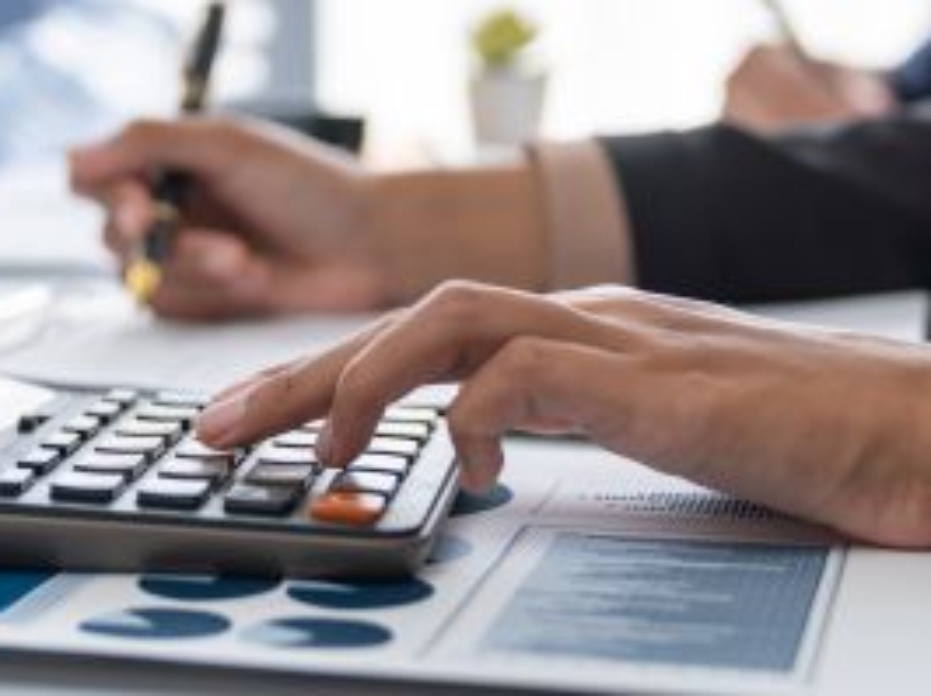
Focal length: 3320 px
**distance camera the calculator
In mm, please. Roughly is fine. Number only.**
761

